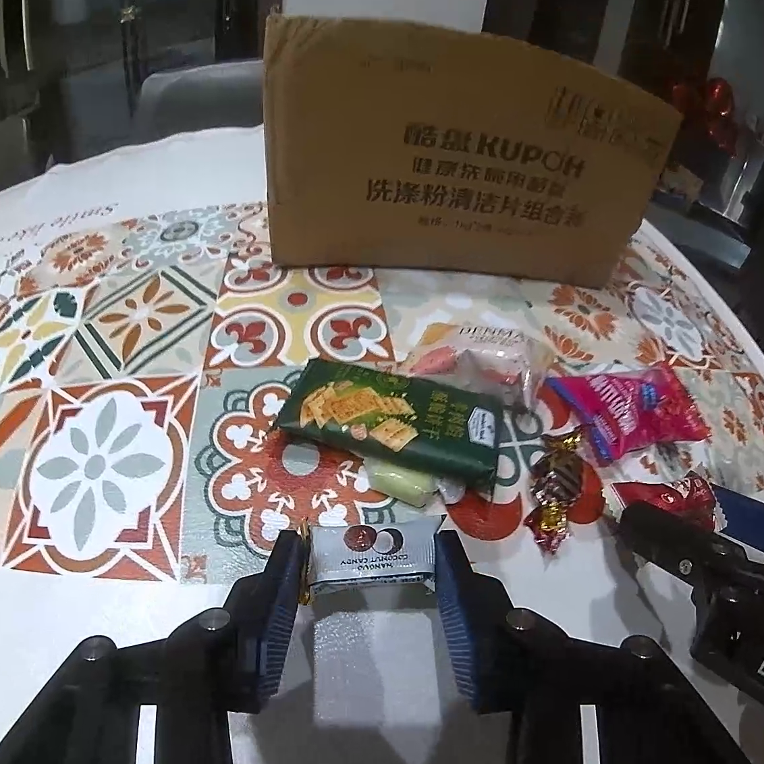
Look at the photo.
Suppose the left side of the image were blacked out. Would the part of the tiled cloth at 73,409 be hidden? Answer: yes
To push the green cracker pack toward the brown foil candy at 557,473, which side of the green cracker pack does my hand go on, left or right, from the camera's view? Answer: left
